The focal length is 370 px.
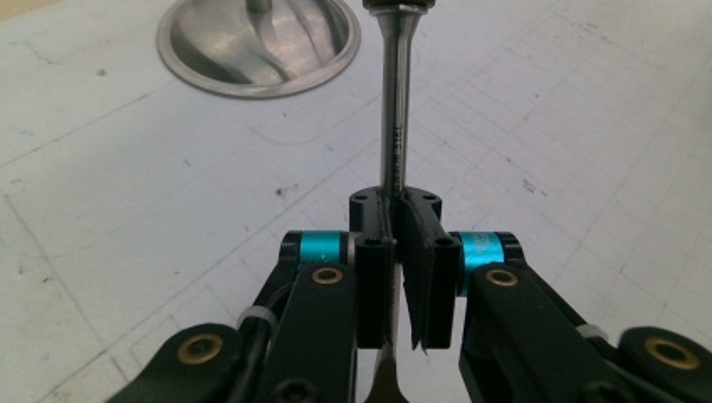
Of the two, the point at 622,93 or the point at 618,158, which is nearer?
the point at 618,158

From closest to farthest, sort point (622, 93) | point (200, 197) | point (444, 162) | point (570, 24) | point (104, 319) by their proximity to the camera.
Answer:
point (104, 319) < point (200, 197) < point (444, 162) < point (622, 93) < point (570, 24)

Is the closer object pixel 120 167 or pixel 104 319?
pixel 104 319

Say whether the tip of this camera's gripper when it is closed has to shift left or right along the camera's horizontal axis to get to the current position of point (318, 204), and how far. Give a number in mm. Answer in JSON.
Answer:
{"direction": "left", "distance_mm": 31}

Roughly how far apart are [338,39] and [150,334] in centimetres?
22.6

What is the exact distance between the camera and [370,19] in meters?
0.295

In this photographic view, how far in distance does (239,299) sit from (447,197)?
0.124 meters

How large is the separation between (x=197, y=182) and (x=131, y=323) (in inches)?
3.08

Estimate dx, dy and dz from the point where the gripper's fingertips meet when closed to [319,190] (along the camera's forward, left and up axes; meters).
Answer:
(0.093, 0.030, 0.014)

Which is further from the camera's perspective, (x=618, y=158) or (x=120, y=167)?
(x=618, y=158)

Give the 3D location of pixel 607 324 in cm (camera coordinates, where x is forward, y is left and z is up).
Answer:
(17.8, -12.4, -6.1)

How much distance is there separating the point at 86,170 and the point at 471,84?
250mm

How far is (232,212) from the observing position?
0.195m

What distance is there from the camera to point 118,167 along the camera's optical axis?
0.205 meters

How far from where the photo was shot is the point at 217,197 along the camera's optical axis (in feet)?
0.654

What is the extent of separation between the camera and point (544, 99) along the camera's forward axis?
26.0 centimetres

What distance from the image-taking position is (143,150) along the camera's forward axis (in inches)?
8.34

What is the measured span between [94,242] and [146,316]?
0.050 m

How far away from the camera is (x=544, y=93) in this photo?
26.4cm

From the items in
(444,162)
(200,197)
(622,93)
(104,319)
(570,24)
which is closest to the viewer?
(104,319)

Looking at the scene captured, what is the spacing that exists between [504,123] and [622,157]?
0.258 ft

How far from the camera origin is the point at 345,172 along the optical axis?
0.214m

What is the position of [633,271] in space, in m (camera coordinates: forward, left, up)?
(0.195, -0.149, -0.038)

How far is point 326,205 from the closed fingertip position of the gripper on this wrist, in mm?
92

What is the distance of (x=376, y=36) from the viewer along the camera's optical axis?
0.283 m

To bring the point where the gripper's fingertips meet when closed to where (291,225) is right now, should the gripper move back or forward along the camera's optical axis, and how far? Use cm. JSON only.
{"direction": "forward", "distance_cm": 8.0}

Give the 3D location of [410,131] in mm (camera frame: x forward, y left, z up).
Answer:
(234, -35, 45)
